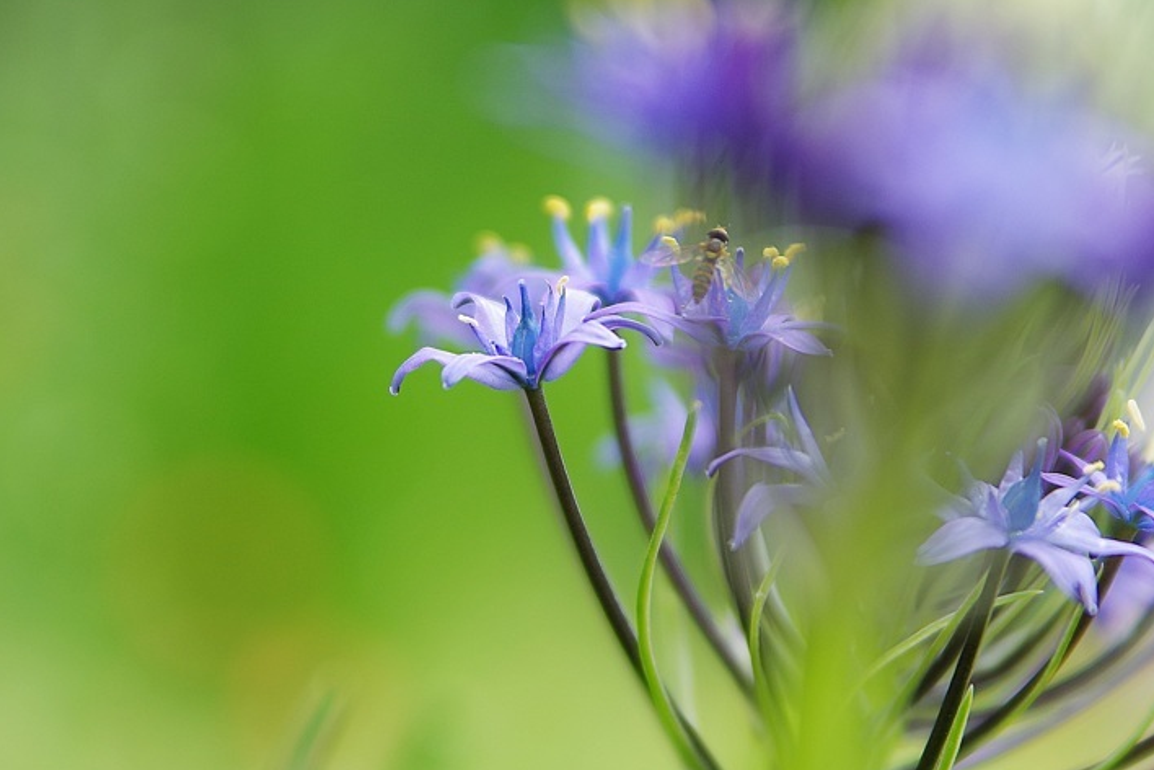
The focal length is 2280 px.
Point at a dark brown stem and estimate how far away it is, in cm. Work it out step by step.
Pixel: (651, 526)
Endpoints: (607, 354), (747, 692)
Span in the image = √((747 - 607)² + (692 - 354)²) = 366 px
Physical span ≈ 2.9 cm
Distance = focal length × physical span / span in the image = 2280 × 2.9 / 366 = 18.1 cm
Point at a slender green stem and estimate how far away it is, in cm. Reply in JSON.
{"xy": [1151, 739], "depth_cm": 18.2}
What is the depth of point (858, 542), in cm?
17.3
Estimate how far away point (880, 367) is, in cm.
18.1
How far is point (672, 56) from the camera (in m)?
0.25
